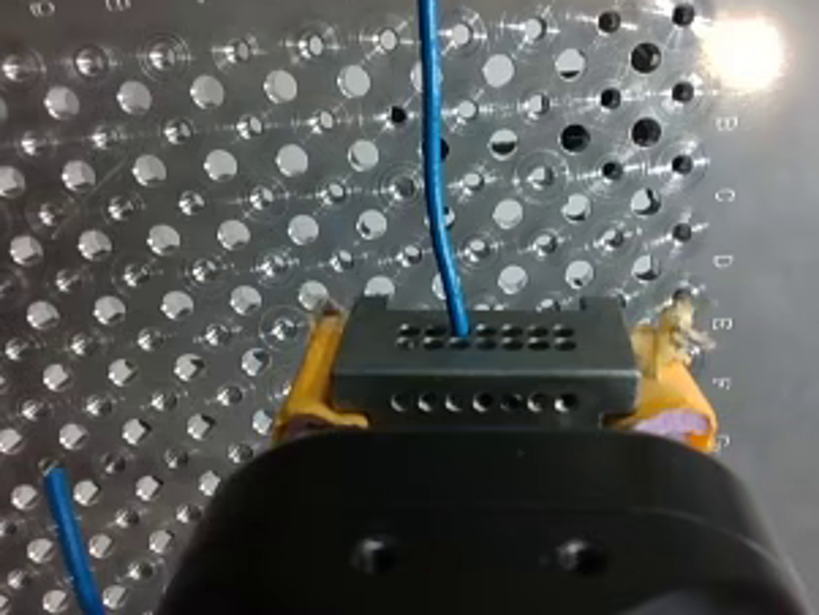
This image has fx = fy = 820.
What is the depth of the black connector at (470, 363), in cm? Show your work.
Actual size ~ 4.5 cm
Edge pixels: (333, 363), (635, 363)
Size in pixels = 635 - 333 = 302 px
Depth = focal length * actual size / size in pixels = 820 * 4.5 / 302 = 12.2 cm
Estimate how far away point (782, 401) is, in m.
0.26
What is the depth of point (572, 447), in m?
0.09
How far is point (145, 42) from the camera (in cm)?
22.3
